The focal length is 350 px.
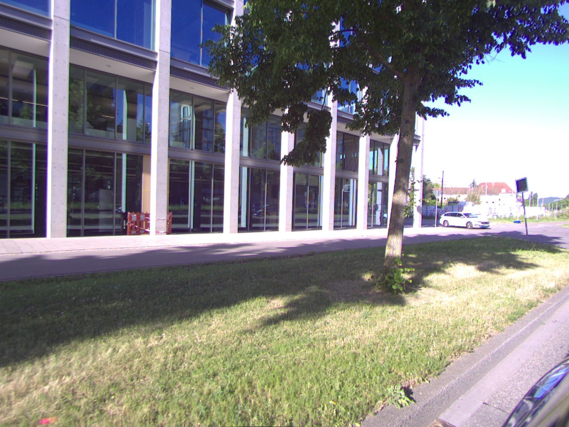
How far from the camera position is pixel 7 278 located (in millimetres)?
6092

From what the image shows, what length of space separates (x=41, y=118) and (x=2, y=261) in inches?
365

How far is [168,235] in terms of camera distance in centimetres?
1393

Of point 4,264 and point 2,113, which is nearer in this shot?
point 4,264

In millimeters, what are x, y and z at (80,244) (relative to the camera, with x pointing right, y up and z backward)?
(-6101, -902, -10212)

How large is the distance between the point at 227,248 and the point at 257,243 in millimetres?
1937

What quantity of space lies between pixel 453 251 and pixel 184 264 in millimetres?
8402

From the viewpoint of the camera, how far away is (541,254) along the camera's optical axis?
11790mm

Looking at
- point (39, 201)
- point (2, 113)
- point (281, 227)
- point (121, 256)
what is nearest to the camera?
point (121, 256)

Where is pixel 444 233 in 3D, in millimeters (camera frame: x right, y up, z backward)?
(9831, -1218, -22502)

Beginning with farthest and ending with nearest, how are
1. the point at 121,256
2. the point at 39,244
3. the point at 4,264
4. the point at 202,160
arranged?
the point at 202,160 → the point at 39,244 → the point at 121,256 → the point at 4,264

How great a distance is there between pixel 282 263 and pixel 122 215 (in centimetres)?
1021

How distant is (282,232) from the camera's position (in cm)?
1792

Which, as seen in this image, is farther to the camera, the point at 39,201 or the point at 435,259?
the point at 39,201

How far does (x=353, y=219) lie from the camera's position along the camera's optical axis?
88.8 feet

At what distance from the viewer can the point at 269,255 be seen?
1046 cm

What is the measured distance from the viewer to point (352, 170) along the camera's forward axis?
1051 inches

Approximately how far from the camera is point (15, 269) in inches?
267

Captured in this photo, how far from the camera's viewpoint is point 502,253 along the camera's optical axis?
457 inches

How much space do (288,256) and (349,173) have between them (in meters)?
16.6

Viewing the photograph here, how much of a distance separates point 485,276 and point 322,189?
17.0 metres

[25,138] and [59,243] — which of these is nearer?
[59,243]

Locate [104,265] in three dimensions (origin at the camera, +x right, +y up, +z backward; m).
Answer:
(-3.99, -1.12, -7.61)
